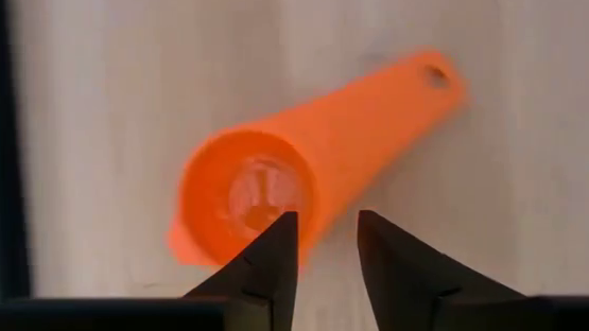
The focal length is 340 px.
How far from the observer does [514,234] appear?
133mm

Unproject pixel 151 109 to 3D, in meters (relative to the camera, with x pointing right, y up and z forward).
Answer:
(-0.070, 0.027, 0.168)

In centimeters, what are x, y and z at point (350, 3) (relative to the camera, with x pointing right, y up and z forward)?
(2.4, 6.9, 14.7)

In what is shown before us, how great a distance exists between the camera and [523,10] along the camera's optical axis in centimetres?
13.2

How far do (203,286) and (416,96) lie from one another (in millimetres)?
107

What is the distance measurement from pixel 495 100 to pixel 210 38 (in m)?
0.13

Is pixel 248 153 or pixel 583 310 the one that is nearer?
pixel 583 310

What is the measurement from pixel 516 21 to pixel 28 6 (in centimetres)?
23.3

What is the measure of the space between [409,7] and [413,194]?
7.7 cm

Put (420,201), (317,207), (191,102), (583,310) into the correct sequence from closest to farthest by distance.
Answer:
1. (583,310)
2. (317,207)
3. (420,201)
4. (191,102)

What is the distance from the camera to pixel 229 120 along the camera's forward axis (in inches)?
6.27

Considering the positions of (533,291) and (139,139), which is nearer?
(533,291)

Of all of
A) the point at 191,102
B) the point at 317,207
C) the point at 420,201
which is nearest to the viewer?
the point at 317,207

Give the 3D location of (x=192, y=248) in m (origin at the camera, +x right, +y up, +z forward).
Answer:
(-0.037, -0.030, 0.124)

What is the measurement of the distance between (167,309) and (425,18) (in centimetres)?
14.5

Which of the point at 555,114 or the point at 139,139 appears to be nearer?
the point at 555,114

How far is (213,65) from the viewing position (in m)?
0.16

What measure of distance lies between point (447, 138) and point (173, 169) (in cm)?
12.4

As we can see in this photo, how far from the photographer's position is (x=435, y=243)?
0.459ft

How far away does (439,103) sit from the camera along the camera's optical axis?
0.14m

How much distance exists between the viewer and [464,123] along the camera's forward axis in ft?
0.45

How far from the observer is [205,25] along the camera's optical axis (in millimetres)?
161

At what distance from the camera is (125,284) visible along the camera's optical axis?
0.17m
